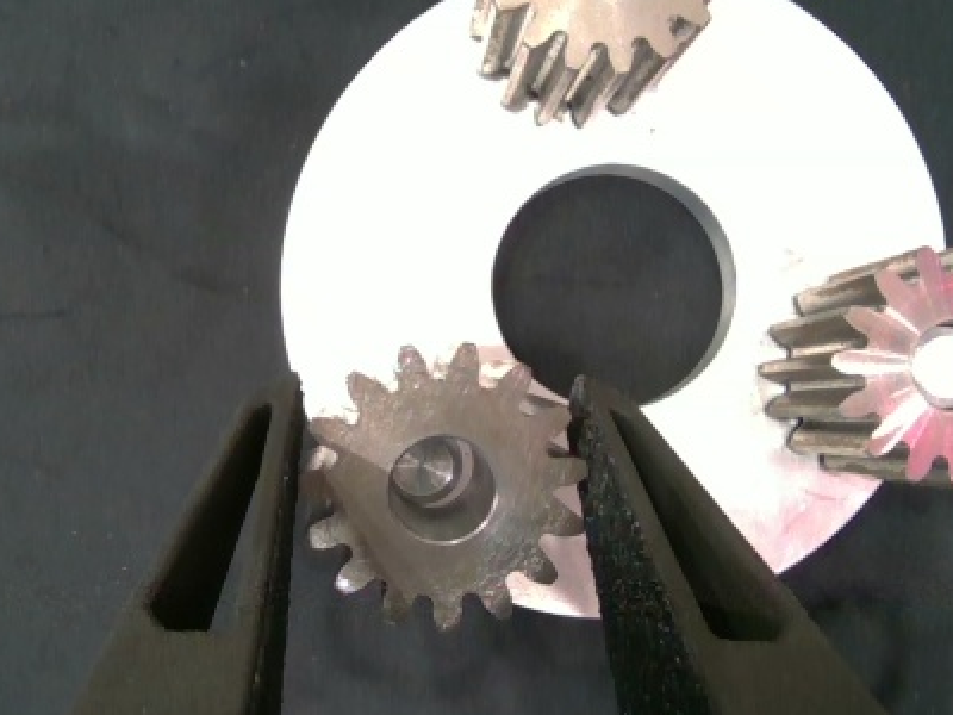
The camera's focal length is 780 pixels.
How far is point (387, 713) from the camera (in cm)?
16.9
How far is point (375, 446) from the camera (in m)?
0.112
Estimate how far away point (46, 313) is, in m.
0.165
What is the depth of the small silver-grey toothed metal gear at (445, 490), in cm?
11.3
